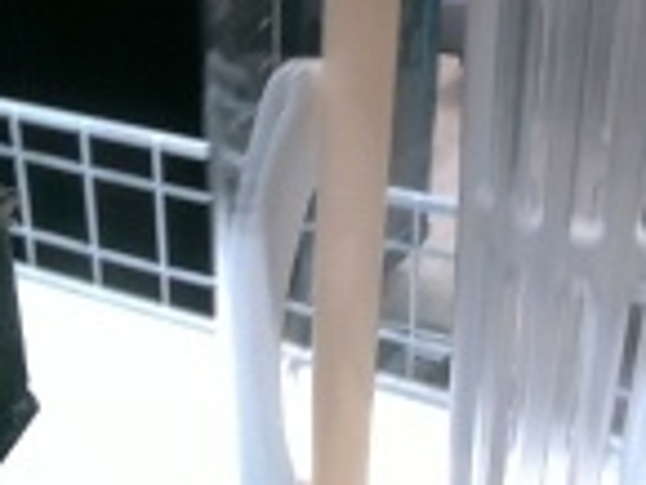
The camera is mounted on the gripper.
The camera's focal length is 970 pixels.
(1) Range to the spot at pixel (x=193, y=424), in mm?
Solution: 236
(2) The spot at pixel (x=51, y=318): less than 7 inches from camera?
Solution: no
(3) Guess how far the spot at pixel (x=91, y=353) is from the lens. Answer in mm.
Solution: 263
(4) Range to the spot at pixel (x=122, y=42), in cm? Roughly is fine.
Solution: 141
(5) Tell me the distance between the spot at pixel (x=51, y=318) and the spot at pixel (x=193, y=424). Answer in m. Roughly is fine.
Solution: 0.07
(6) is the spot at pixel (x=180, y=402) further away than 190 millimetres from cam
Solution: yes
